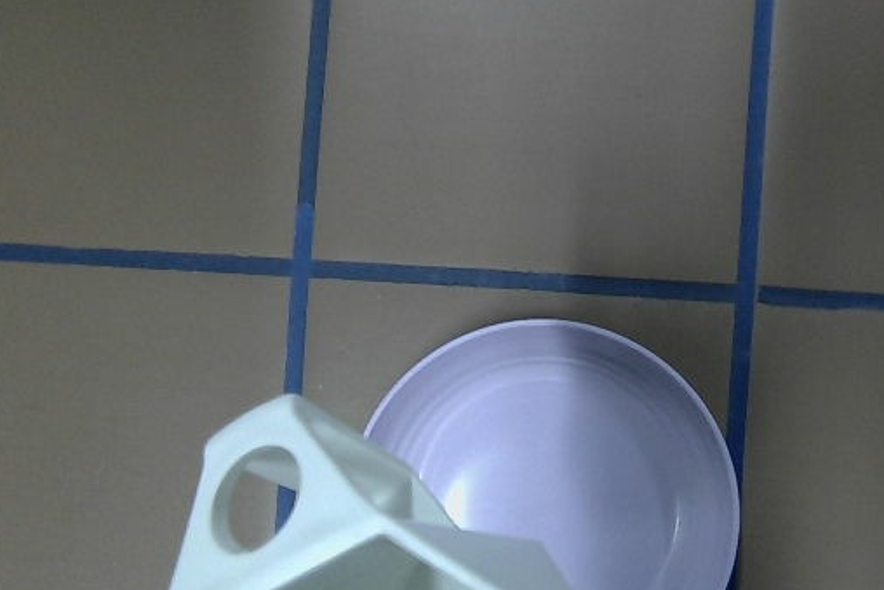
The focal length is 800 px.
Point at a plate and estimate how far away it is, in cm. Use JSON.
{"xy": [550, 432], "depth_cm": 42.4}
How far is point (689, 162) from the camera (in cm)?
42.6
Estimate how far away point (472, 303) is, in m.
0.430
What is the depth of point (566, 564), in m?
0.424
